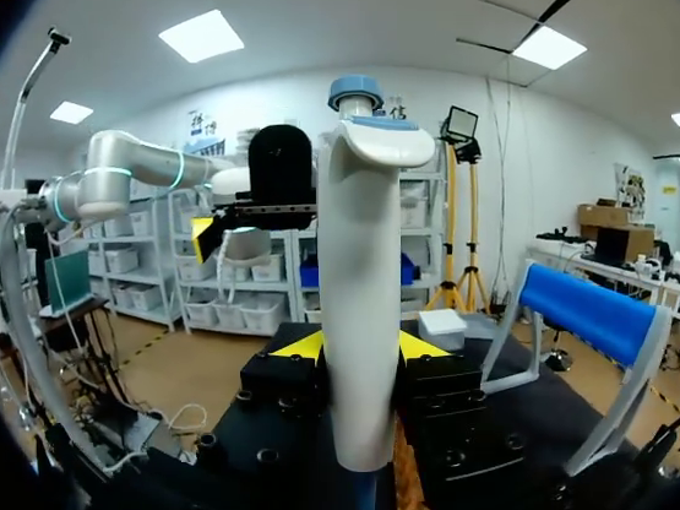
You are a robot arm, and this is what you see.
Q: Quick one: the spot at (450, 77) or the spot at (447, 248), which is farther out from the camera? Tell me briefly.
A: The spot at (450, 77).
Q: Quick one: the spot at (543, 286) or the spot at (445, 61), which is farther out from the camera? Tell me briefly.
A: The spot at (445, 61).
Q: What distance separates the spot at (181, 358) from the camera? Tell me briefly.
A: 1.73 m, roughly.
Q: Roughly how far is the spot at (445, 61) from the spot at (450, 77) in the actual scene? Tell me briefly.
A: Approximately 0.22 m.
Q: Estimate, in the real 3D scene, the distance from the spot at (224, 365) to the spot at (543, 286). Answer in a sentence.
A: I'd say 2.03 m.
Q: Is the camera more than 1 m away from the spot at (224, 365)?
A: yes
